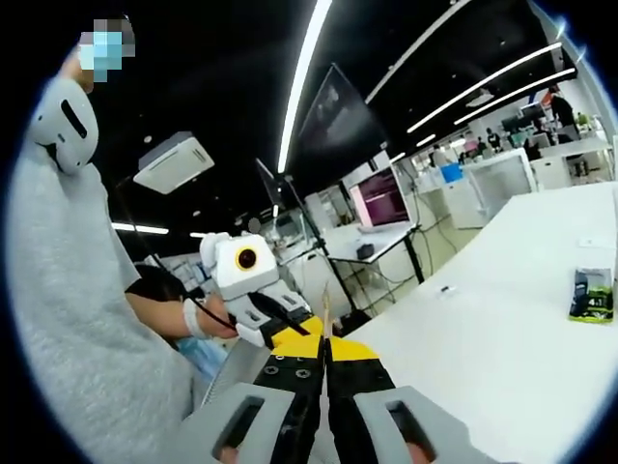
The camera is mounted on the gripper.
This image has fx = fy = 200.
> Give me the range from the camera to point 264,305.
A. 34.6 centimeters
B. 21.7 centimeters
B
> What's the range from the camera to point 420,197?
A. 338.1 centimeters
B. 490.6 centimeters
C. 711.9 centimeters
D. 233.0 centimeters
A
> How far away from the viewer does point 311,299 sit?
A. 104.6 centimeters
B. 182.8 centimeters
B
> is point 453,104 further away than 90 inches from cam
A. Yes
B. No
A
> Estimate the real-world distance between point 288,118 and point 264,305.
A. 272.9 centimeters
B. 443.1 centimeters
A
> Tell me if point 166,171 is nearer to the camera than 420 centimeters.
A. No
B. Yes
B
